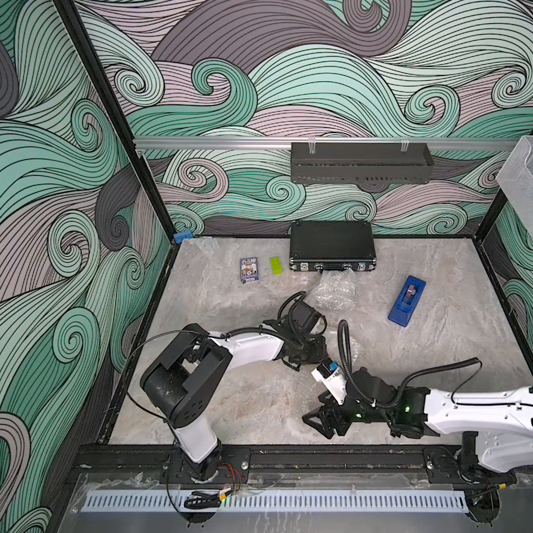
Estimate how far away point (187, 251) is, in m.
1.201
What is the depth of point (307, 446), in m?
0.780
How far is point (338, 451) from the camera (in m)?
0.780
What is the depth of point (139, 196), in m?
1.055
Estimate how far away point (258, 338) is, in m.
0.604
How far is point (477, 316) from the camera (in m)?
1.022
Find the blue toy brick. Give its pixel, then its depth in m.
(179, 237), 1.246 m
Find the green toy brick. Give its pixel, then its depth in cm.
(276, 264), 113.9 cm
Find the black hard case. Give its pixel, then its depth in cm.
(321, 245), 114.6 cm
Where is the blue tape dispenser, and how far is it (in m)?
(410, 294), 0.998 m
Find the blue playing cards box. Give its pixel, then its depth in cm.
(248, 267), 112.0 cm
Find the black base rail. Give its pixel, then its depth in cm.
(100, 465), 76.4 cm
